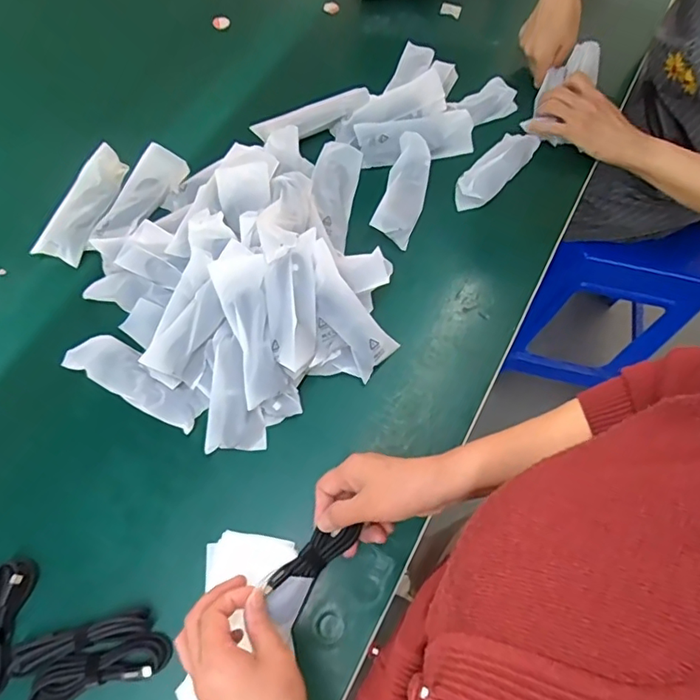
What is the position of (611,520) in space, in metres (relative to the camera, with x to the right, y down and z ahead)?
(0.100, 0.065, 0.200)

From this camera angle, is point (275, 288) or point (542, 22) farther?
point (542, 22)

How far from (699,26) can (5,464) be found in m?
1.02

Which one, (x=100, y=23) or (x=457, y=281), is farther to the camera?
(x=100, y=23)

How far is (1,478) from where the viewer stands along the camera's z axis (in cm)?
52.0

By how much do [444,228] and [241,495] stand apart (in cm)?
40.9

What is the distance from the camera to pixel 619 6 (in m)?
1.03

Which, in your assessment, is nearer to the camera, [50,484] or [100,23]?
[50,484]

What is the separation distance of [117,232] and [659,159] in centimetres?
66.6

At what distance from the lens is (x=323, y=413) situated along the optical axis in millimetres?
561

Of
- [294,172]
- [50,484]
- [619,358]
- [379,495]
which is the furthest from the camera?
[619,358]

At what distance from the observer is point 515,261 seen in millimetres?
714

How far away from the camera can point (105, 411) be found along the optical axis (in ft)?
1.76

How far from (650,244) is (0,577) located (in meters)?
1.05

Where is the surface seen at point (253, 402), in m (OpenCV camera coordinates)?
(-0.097, 0.053, 0.525)

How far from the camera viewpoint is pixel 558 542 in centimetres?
20.7

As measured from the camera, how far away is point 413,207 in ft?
2.11

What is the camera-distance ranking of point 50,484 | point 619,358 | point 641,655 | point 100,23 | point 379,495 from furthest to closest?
point 619,358 > point 100,23 > point 50,484 > point 379,495 > point 641,655

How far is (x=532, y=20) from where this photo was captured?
729mm

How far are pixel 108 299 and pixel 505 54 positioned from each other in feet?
2.46

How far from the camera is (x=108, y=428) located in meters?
0.53

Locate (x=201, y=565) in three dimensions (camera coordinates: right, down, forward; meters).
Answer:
(-0.143, 0.207, 0.502)

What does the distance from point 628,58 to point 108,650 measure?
1411 mm
